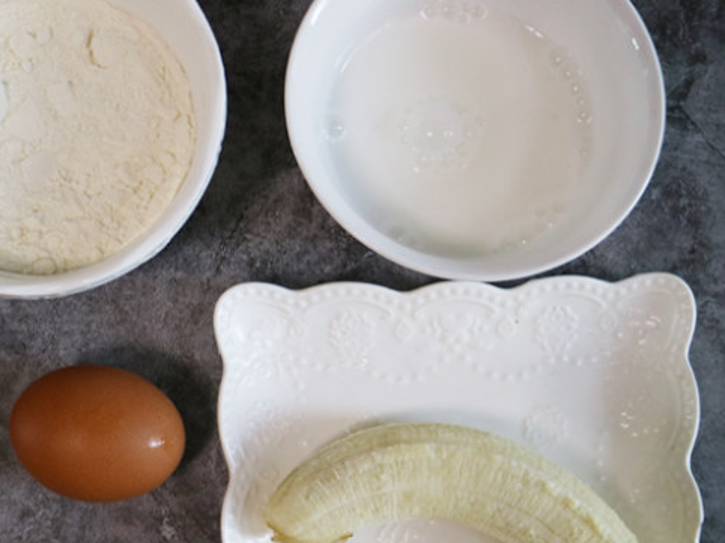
If I'm looking through this camera, how far away is the brown egg? Round it. Don't use digits.
thirty-three centimetres
Give the depth of the surface at (629, 450) relative to the camera. Round it. Don't use digits.
thirty-six centimetres
Looking at this photo, what's the depth of the surface at (464, 503)? Round it. Don't use digits.
thirty-four centimetres
